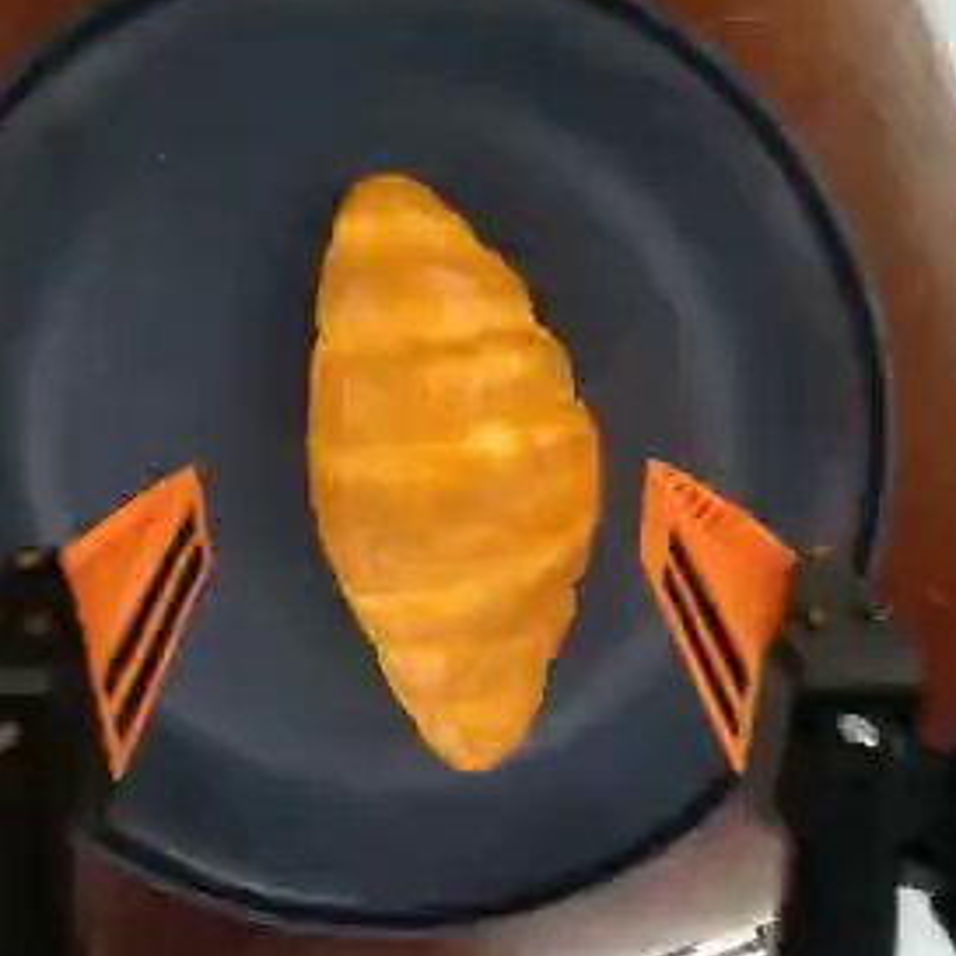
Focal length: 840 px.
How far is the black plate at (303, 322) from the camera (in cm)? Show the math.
Actual span: about 25.6 cm
Endpoints: (60, 39), (712, 799)
Apparent span = sqrt((712 - 60)^2 + (799 - 39)^2) = 1001 px
Depth = focal length * actual span / apparent span = 840 * 25.6 / 1001 = 21.5 cm
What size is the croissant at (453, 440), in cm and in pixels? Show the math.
Actual span: about 13.4 cm
Endpoints: (453, 211), (453, 765)
Apparent span = 765 - 211 = 554 px
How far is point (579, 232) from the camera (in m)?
0.216
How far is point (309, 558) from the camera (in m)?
0.229
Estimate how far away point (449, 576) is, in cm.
18.2
